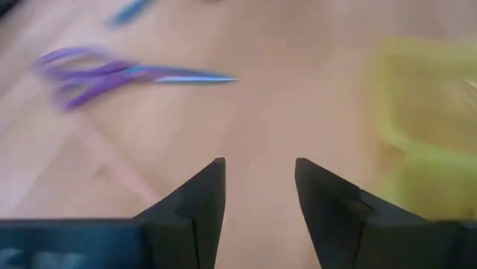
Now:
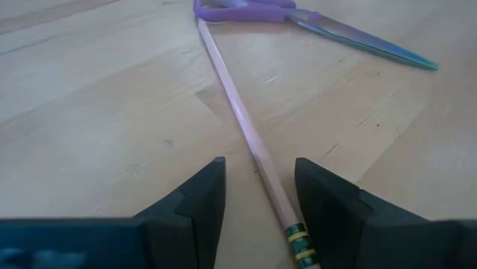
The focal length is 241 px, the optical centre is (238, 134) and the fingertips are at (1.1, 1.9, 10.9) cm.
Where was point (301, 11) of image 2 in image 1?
[136, 70]
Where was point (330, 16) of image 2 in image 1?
[157, 65]
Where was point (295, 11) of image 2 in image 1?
[132, 72]
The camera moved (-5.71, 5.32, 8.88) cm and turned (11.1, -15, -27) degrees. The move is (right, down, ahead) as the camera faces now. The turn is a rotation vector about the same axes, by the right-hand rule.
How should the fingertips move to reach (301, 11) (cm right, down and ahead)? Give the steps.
Same point in image 1: (136, 70)
Lens distortion: small
Corrected for the turn = (136, 70) rotated by (-11.1, 15, 27) degrees = (230, 98)
Disparity in y = 98 - 11 = 87 px
Pixels from centre = 98 - 134 = -36 px
Depth = (focal length * move down - pixels from centre * move ahead) / disparity = (241 * 5.32 - (-36) * 8.88) / 87 = (1282.12 - (-319.68)) / 87 = 1601.8 / 87 = 18.4 cm
Right of the camera = (x - centre x) * depth / focal length = (301 - 238) * 18.4 / 241 = 4.8 cm
Down from the camera = (y - centre y) * depth / focal length = (11 - 134) * 18.4 / 241 = -9.4 cm
From the fingertips = (right, down, depth) - fingertips = (4.8, -9.4, 18.4) - (1.1, 1.9, 10.9) = (3.7, -11.3, 7.5) cm
Would closing now pinch that exact spot? no
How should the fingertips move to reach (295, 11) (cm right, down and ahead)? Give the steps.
Same point in image 1: (132, 72)
Lens distortion: small
Corrected for the turn = (132, 72) rotated by (-11.1, 15, 27) degrees = (226, 98)
Disparity in y = 98 - 11 = 87 px
Pixels from centre = 98 - 134 = -36 px
Depth = (focal length * move down - pixels from centre * move ahead) / disparity = (241 * 5.32 - (-36) * 8.88) / 87 = (1282.12 - (-319.68)) / 87 = 1601.8 / 87 = 18.4 cm
Right of the camera = (x - centre x) * depth / focal length = (295 - 238) * 18.4 / 241 = 4.4 cm
Down from the camera = (y - centre y) * depth / focal length = (11 - 134) * 18.4 / 241 = -9.4 cm
From the fingertips = (right, down, depth) - fingertips = (4.4, -9.4, 18.4) - (1.1, 1.9, 10.9) = (3.3, -11.3, 7.5) cm
Would closing now pinch that exact spot? no
